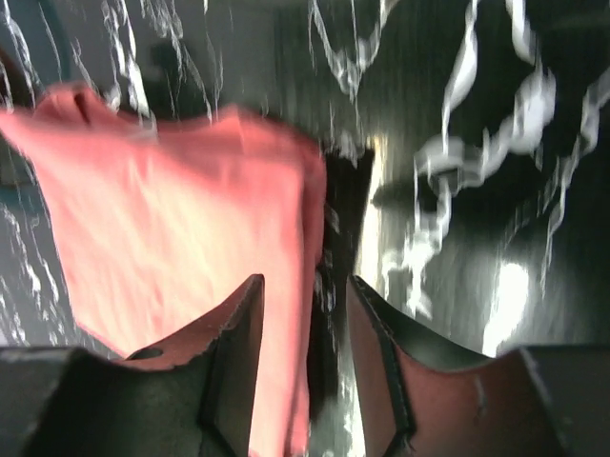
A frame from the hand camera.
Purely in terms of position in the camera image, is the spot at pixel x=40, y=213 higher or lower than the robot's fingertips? higher
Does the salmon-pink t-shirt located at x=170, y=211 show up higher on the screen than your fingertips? yes
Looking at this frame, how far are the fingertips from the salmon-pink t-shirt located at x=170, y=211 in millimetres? 100 millimetres
